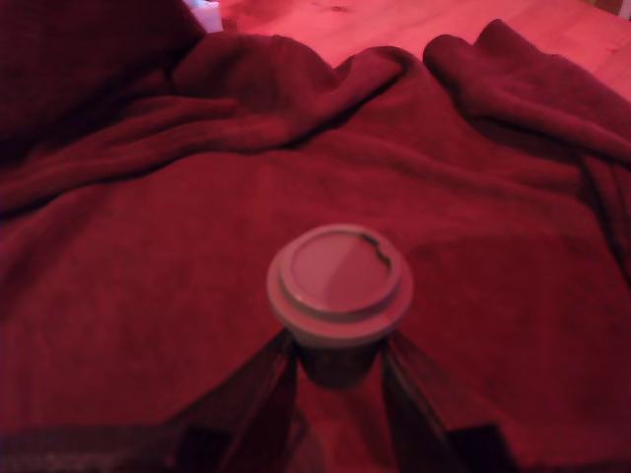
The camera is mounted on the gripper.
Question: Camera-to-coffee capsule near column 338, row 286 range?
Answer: 10.6 cm.

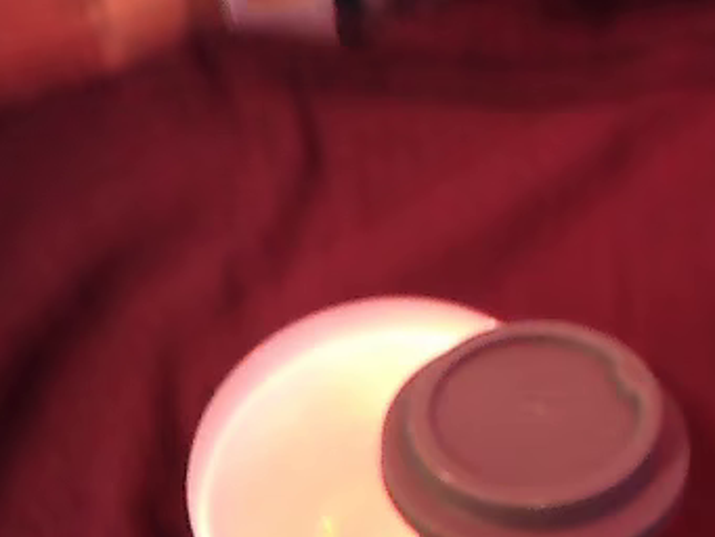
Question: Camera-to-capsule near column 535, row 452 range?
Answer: 10.3 cm.

